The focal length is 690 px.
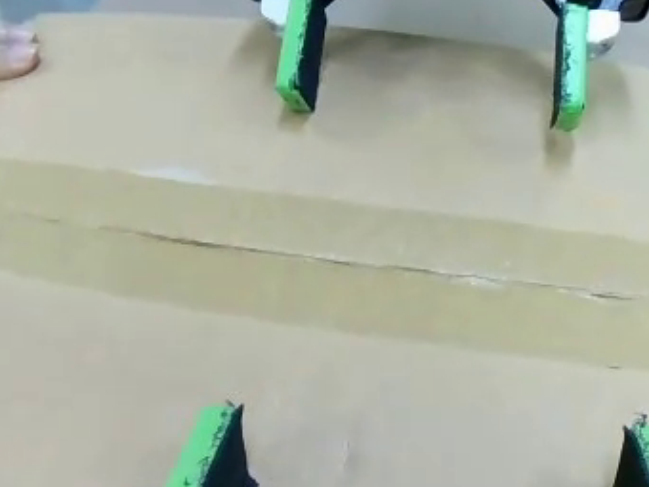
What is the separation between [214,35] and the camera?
28.2 cm

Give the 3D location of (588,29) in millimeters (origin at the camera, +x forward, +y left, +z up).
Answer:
(207, -85, 70)

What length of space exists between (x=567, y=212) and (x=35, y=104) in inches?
8.02

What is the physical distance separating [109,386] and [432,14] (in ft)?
1.328

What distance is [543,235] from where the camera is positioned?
20.0cm

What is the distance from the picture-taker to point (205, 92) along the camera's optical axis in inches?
10.03

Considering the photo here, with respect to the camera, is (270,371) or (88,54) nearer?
(270,371)

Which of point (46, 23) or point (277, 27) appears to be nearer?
point (277, 27)

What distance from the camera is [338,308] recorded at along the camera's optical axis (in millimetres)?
187

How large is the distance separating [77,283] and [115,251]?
16 millimetres

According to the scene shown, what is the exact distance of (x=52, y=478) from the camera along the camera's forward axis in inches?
6.11

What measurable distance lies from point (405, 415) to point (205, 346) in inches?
2.20

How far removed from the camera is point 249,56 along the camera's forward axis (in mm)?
270

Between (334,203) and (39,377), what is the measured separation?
101mm

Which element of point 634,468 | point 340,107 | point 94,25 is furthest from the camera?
point 94,25

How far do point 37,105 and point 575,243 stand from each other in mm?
206

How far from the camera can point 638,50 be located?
0.461m

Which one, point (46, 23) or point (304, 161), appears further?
point (46, 23)

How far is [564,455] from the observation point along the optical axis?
0.153 metres

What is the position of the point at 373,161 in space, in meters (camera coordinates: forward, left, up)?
(0.225, -0.016, 0.027)

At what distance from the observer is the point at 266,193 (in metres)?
0.218

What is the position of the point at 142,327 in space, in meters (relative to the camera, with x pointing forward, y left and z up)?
(0.186, 0.050, -0.023)

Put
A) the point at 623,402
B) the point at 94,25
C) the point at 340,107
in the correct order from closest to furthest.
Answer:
the point at 623,402 < the point at 340,107 < the point at 94,25
